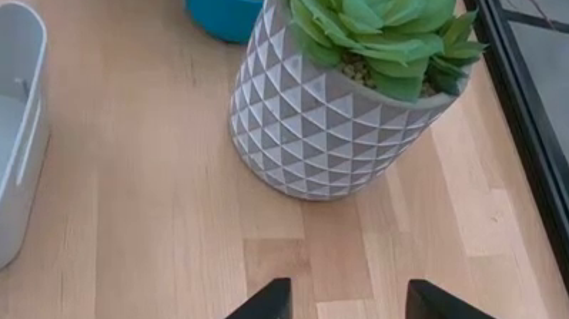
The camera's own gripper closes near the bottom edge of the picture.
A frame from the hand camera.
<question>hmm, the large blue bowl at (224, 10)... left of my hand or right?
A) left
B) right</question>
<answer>A</answer>
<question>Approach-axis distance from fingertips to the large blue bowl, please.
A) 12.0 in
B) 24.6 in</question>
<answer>A</answer>
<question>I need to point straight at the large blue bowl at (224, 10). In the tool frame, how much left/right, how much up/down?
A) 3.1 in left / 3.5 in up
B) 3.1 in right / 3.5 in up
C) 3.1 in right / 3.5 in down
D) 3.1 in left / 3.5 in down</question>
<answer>A</answer>
